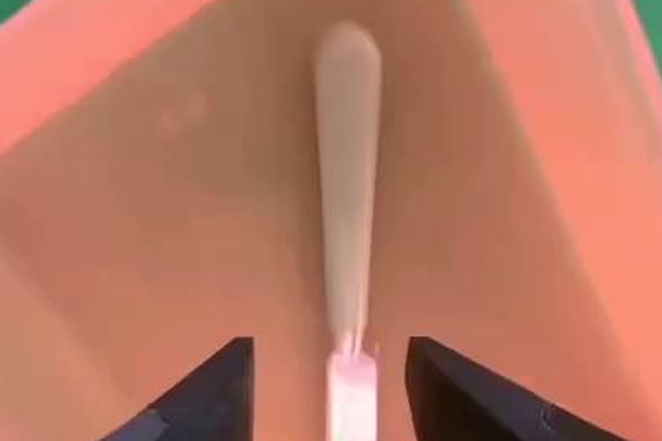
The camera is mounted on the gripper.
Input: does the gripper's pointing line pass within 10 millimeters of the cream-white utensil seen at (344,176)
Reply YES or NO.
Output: NO
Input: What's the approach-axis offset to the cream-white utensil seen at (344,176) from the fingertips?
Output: The cream-white utensil seen at (344,176) is 0.082 meters ahead.
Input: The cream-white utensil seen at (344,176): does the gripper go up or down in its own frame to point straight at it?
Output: For pointing at the cream-white utensil seen at (344,176), the required vertical shift in the end effector's frame is up.
